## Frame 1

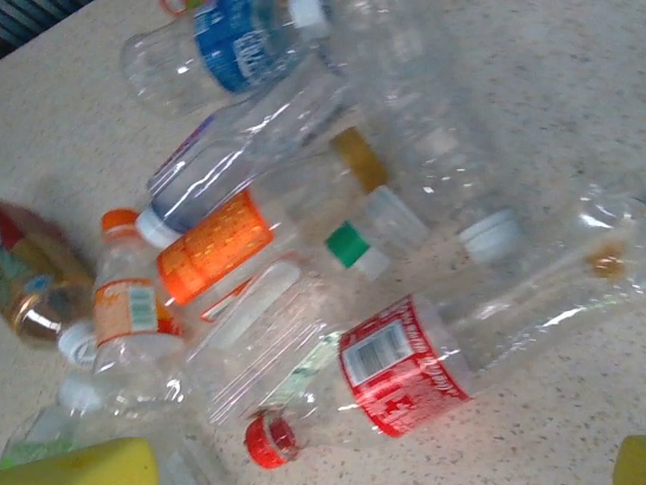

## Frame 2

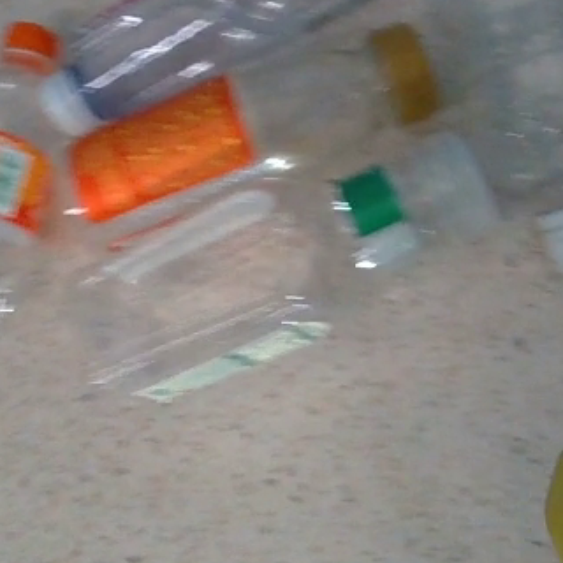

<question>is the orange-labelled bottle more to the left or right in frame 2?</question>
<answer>Left.</answer>
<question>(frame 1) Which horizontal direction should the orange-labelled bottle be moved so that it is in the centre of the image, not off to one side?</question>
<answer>Right.</answer>
